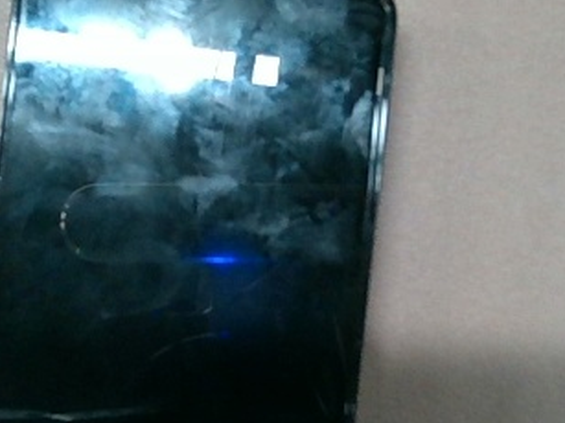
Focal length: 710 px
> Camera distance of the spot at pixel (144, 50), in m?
around 0.128 m
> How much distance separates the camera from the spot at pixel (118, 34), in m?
around 0.127 m
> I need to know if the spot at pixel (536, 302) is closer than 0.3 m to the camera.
yes
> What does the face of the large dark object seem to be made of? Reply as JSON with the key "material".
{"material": "glossy glass or plastic"}
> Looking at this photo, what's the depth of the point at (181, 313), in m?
around 0.127 m
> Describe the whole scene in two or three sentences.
A dark, glossy, flat object with rounded edges fills most of the left side of the view, against a plain pale surface. Its smudged face reflects bright white light near the top, and a small blue glow shows lower down. The picture is somewhat blurry.
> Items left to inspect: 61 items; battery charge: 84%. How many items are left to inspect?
There are 61 items left to inspect.
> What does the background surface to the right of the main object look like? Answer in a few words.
A plain, pale pinkish-beige surface
